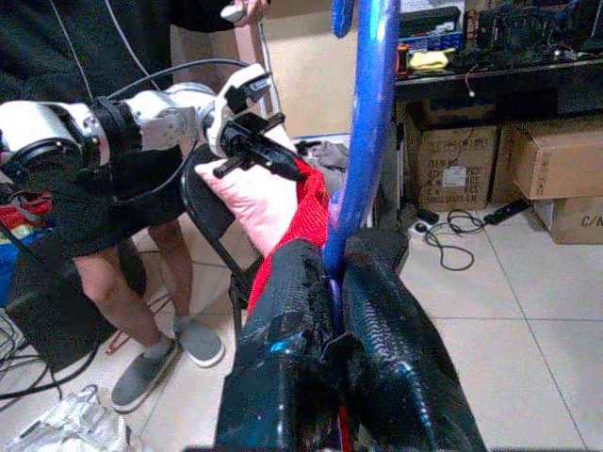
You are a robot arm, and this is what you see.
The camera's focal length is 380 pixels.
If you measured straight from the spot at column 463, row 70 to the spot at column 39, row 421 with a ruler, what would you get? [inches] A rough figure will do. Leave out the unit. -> 63
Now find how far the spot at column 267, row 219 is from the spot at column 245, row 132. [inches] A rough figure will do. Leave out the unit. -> 17
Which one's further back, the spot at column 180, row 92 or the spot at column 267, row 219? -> spot at column 267, row 219
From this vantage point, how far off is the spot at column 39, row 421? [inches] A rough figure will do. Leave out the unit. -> 40
